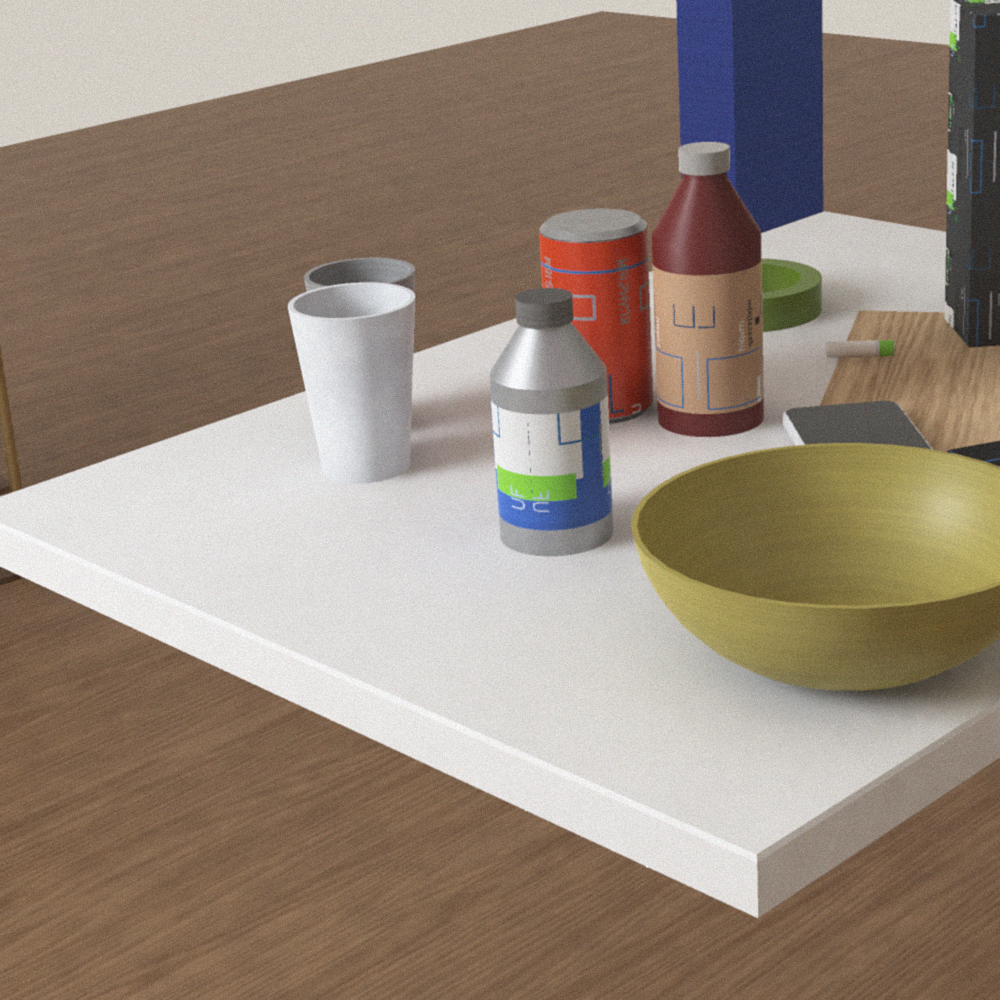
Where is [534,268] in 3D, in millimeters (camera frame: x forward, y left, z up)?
(4443, -72, 484)

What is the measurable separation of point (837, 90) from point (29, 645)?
3722 millimetres

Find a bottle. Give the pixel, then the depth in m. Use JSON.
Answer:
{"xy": [551, 432], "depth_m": 1.104}

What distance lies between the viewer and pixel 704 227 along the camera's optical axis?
1241 millimetres

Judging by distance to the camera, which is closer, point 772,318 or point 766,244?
point 772,318

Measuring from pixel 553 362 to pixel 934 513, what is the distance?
20.8 centimetres

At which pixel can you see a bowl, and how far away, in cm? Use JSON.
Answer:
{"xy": [830, 555], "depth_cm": 106.4}

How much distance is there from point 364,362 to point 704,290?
20.6 centimetres

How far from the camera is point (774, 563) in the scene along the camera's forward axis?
1060mm

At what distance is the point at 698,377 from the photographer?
4.167 ft

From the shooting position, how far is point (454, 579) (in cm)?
111.0

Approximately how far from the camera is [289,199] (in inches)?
202.53

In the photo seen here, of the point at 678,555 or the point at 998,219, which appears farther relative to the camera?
the point at 998,219

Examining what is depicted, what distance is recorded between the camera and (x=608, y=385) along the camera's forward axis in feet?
4.27

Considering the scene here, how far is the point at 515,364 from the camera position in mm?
1104

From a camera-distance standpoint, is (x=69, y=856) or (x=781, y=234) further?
(x=69, y=856)

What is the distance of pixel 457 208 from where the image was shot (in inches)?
195.28

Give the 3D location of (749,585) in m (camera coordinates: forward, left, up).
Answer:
(1.048, -0.123, -0.042)

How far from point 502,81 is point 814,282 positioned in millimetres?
5016
